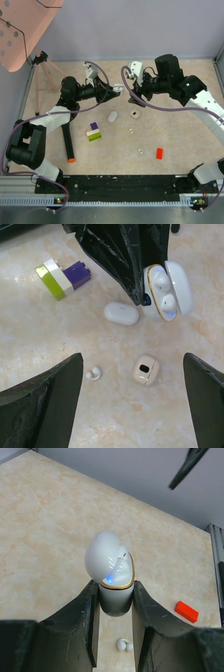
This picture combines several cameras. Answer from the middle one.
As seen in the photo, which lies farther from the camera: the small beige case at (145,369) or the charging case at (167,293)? the small beige case
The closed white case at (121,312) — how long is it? 6.8 centimetres
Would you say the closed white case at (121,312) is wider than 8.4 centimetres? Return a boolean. false
